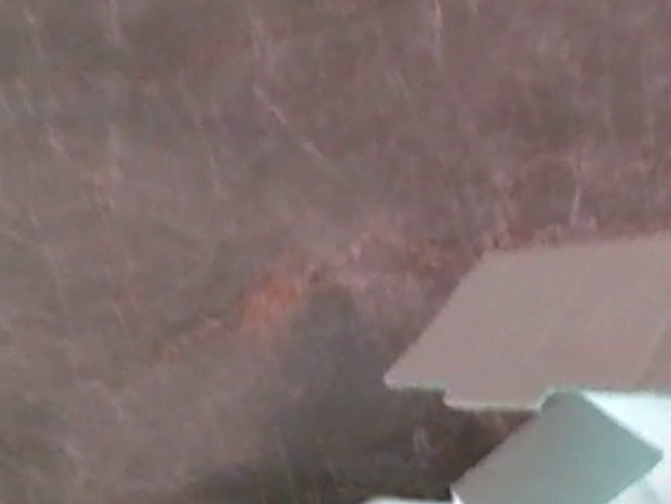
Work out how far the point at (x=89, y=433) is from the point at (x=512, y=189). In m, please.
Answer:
0.122 m.
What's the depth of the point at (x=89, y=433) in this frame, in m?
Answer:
0.183 m.
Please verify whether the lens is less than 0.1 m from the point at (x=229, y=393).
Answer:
No.
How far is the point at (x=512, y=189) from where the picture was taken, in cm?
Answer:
24.2 cm.
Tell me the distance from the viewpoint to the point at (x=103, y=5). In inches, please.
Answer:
7.5 in.
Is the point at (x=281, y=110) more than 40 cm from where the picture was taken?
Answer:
No.
